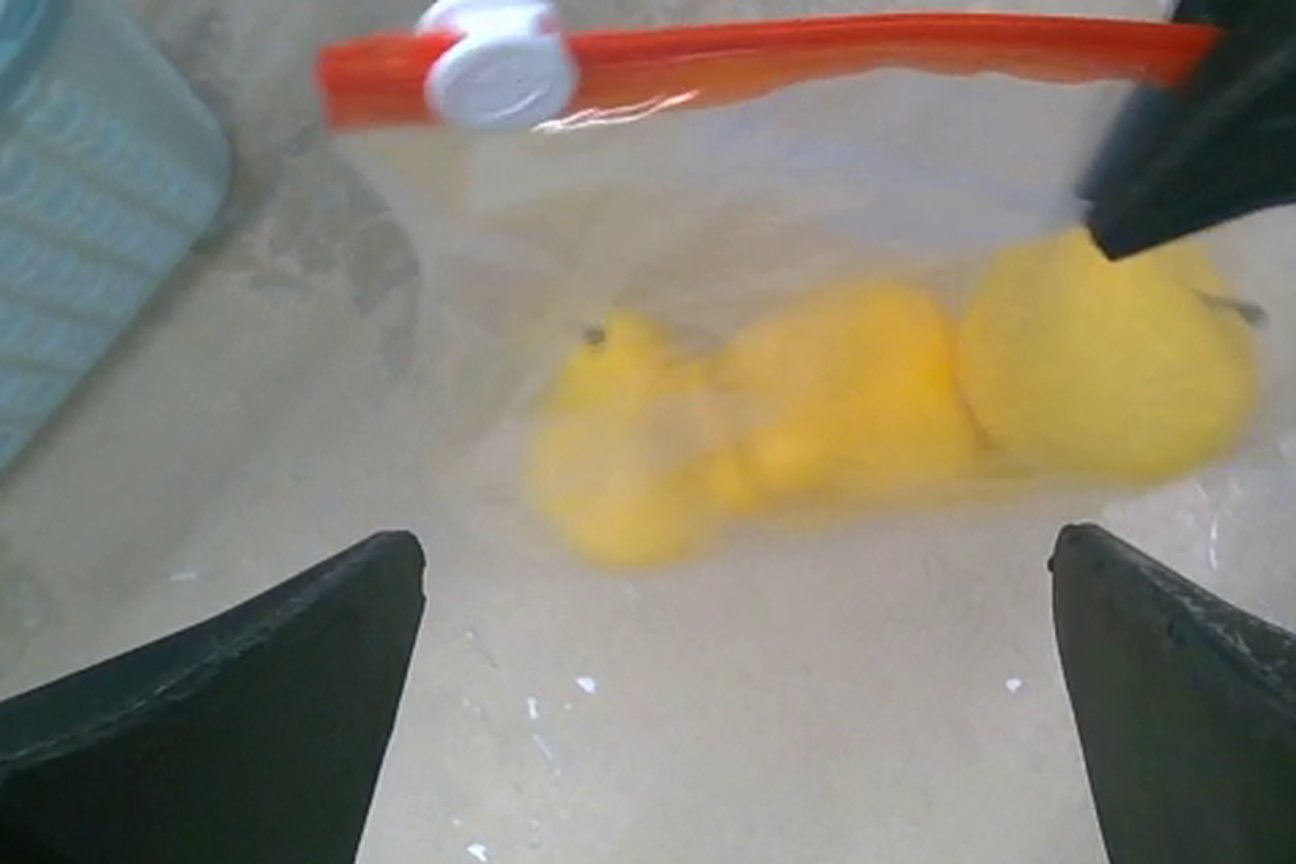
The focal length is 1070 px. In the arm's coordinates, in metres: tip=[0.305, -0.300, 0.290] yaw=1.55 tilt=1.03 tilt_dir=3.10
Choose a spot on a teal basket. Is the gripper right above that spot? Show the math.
Teal basket: at (64, 165)
Going straight down, the gripper lands at: (733, 574)
Gap right in the picture ~ -0.203 m
Gap up in the picture ~ 0.119 m
Picture right, in the arm's axes = (cos(yaw), sin(yaw)) = (cos(1.55), sin(1.55)) = (0.021, 1.000)
Picture up, in the arm's axes = (-sin(yaw), cos(yaw)) = (-1.000, 0.021)
Move = gap right * picture right + gap up * picture up = -0.203 * (0.021, 1.000) + 0.119 * (-1.000, 0.021) = (-0.123, -0.201) m
Goal = tip + move = (0.305, -0.300) + (-0.123, -0.201) = (0.182, -0.501) m
Length of the move = sqrt((-0.123)**2 + (-0.201)**2) = 0.236 m
Lined up (within 0.02 m)? 0.236 >= 0.02, so no
